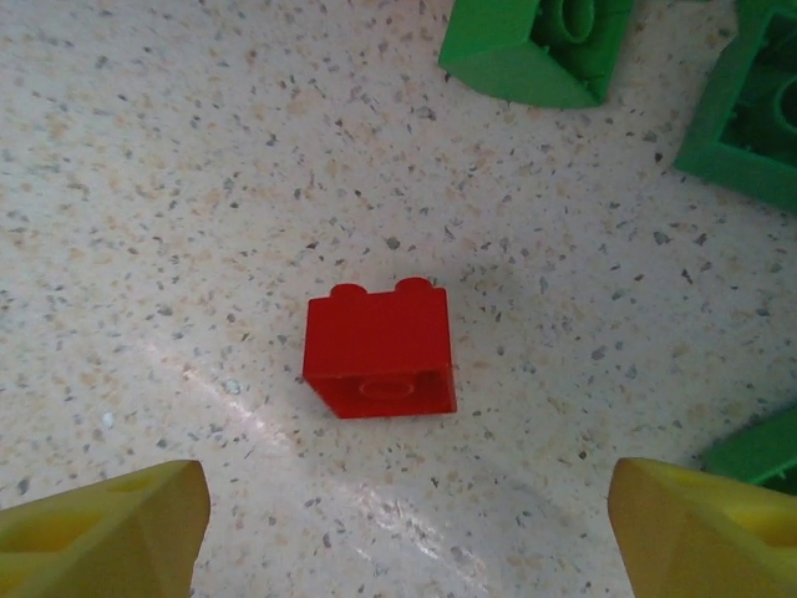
What depth does the camera see the speckled table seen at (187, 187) at (cm)? Format: JSON
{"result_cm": 14.2}
What depth does the camera see the single small brick at (cm)? Format: JSON
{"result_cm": 10.3}
the single small brick how wide
Report lengths in cm. Format: JSON
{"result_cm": 3.1}
